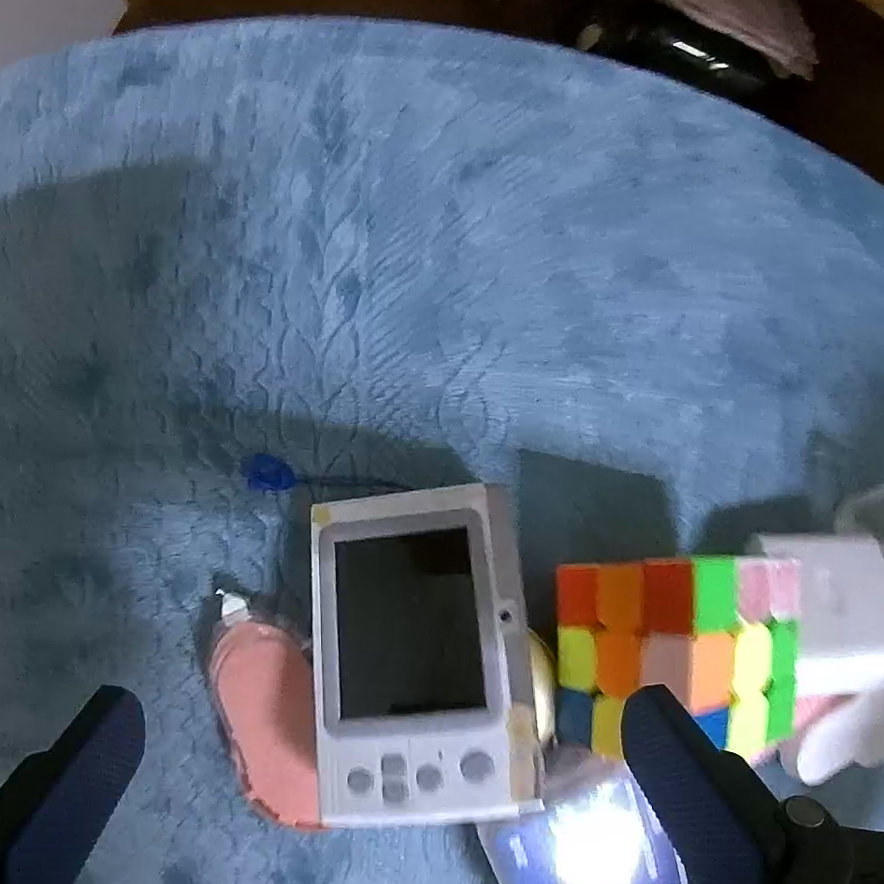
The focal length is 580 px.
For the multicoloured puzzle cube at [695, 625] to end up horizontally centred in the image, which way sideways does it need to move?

left

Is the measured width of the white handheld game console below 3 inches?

yes

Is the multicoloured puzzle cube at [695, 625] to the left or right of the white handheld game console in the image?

right

